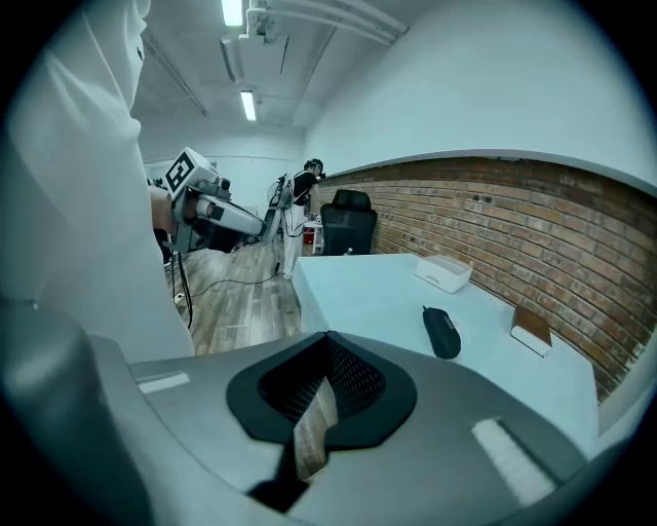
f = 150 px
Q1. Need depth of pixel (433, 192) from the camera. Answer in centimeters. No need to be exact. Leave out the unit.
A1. 88

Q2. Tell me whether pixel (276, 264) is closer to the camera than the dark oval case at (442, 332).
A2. No

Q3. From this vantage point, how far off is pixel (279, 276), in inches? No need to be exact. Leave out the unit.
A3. 81

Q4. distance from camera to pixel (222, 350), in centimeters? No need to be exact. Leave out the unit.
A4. 91

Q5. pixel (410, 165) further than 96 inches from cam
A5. No

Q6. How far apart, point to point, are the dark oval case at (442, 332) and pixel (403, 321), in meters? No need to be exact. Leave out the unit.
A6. 0.11

